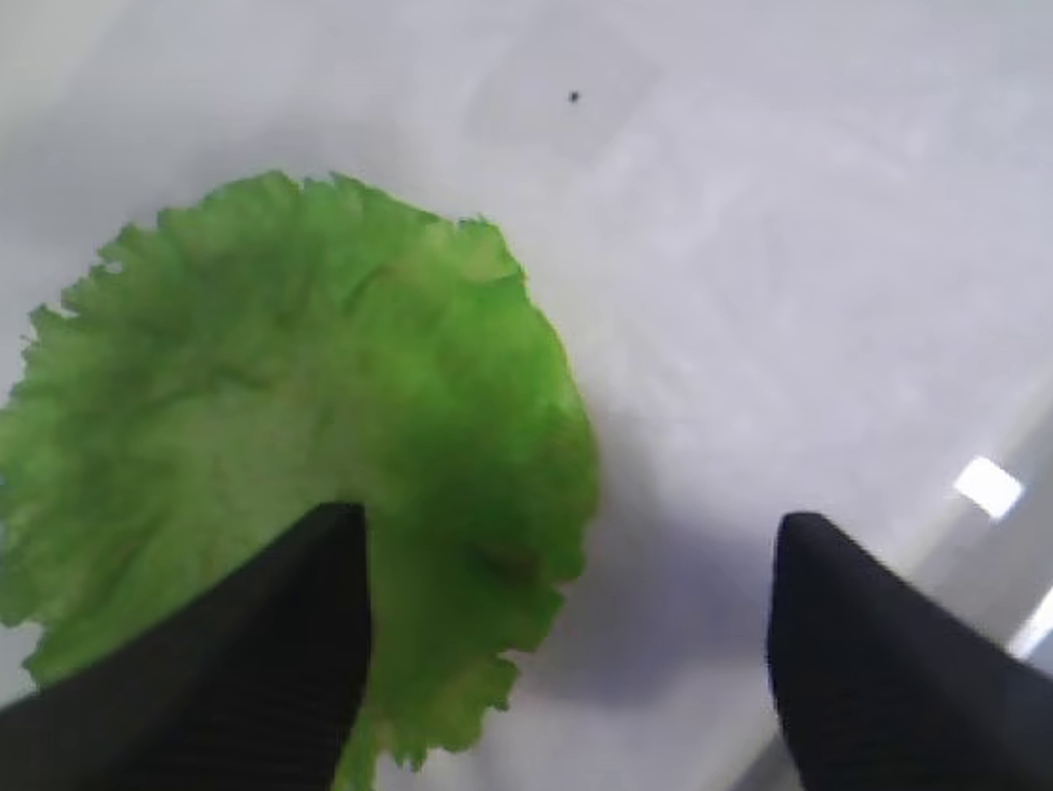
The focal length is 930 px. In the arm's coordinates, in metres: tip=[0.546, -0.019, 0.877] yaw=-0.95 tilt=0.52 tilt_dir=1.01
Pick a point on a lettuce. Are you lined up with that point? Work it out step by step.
Lettuce: pixel (253, 411)
Going straight down, the gripper lands at: (641, 523)
Error right in the image ≈ -0.070 m
Error up in the image ≈ 0.021 m
Image right, in the arm's axes = (cos(yaw), sin(yaw)) = (cos(-0.95), sin(-0.95)) = (0.582, -0.813)
Image up, in the arm's axes = (-sin(yaw), cos(yaw)) = (0.813, 0.582)
Move = error right × image right + error up × image up = -0.070 × (0.582, -0.813) + 0.021 × (0.813, 0.582) = (-0.024, 0.069) m
New position = tip + move = (0.546, -0.019) + (-0.024, 0.069) = (0.522, 0.050) m
Length of the move = √((-0.024)² + 0.069²) = 0.073 m
Lined up (within 0.02 m)? 0.073 ≥ 0.02, so no
